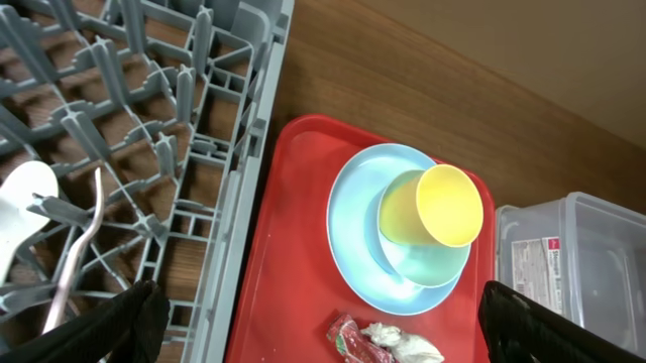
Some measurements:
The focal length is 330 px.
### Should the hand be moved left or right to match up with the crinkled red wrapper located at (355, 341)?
Right, I think.

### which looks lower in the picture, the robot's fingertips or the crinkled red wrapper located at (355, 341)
The crinkled red wrapper located at (355, 341) is lower in the picture.

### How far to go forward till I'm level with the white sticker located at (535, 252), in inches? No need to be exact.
Approx. 9 in.

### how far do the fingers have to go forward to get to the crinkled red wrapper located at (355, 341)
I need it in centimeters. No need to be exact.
About 14 cm.

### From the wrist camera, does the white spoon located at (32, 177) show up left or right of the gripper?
I'd say left.

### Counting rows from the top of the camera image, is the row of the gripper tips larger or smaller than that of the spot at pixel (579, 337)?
The row number is smaller for the gripper tips.

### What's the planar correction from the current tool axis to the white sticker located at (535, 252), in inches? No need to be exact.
Shift 10 in to the right and 7 in down.

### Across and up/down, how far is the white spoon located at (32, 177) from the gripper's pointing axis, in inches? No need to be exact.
Aligning the claw with the white spoon located at (32, 177) in gripper coordinates takes 8 in to the left and 1 in down.

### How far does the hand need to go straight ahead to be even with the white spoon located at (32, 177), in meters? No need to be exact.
Approx. 0.13 m.

